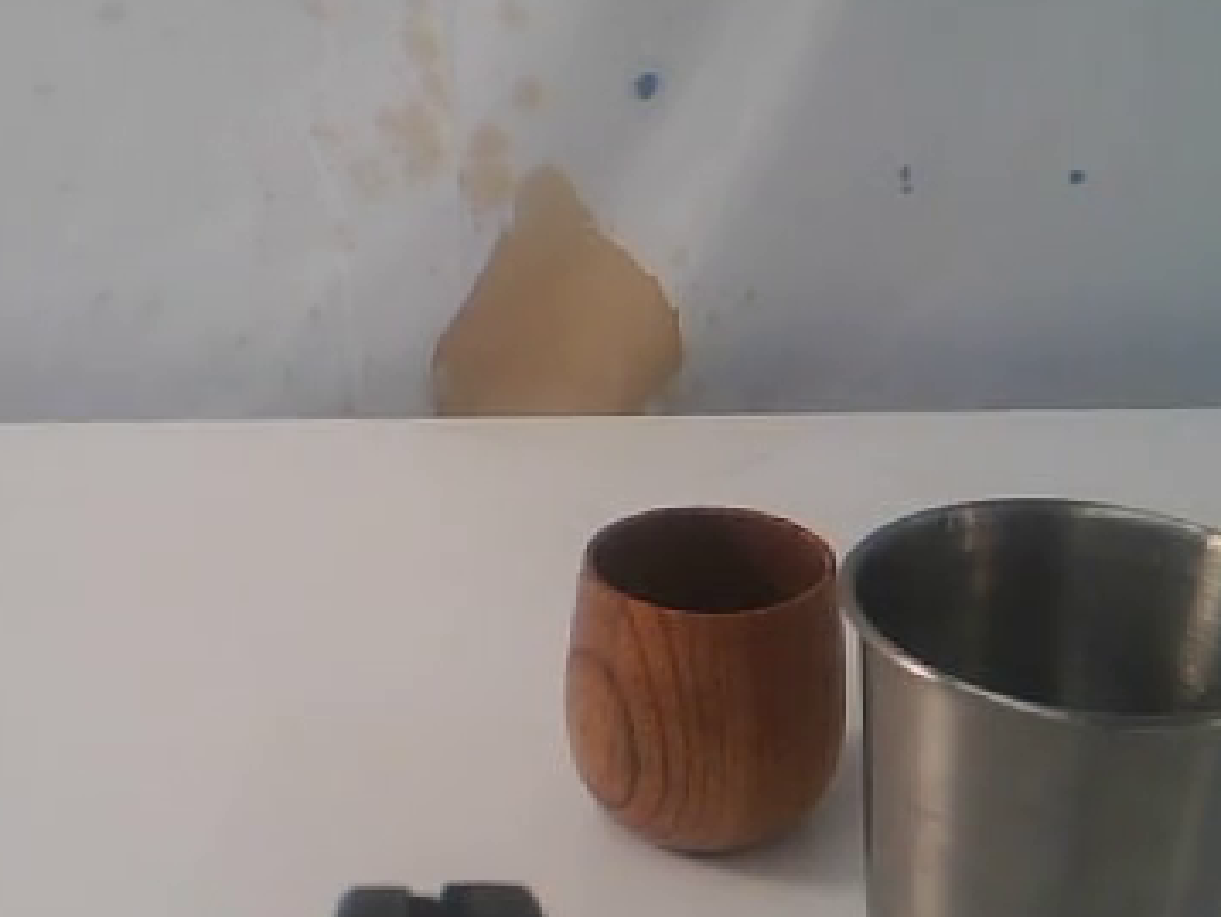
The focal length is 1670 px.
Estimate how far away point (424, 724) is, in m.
0.508
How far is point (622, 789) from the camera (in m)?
0.434
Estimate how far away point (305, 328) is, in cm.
74.2
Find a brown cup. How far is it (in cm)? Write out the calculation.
Position in the image: (704, 673)
Edge pixels: (705, 509), (705, 853)
Span in the image = 853 - 509 = 344 px
Physical span ≈ 9.1 cm
Distance = focal length · physical span / span in the image = 1670 · 9.1 / 344 = 44.2 cm
